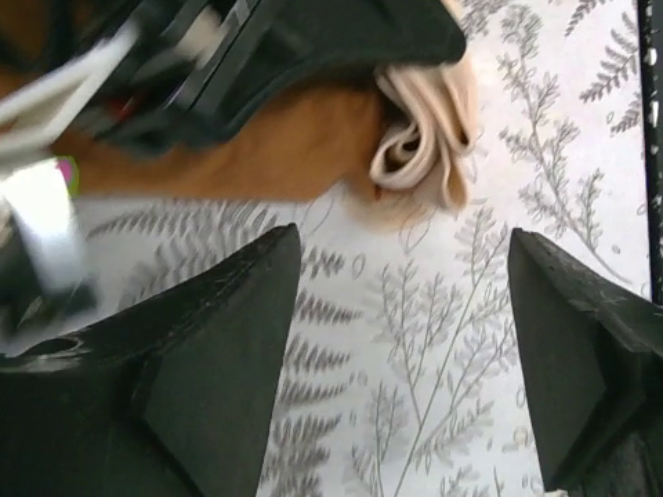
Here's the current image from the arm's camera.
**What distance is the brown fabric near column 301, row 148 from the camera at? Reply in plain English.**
The brown fabric near column 301, row 148 sits about 21 cm away.

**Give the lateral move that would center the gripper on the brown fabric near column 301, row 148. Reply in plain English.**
Maybe 4 cm left.

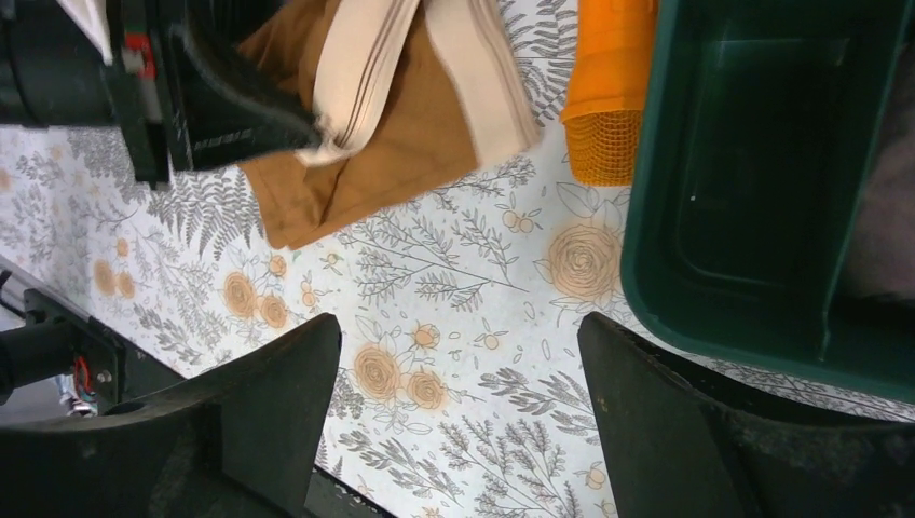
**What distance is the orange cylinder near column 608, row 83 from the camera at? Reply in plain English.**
The orange cylinder near column 608, row 83 sits about 19 cm away.

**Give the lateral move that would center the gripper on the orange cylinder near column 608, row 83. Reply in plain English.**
Maybe 6 cm right.

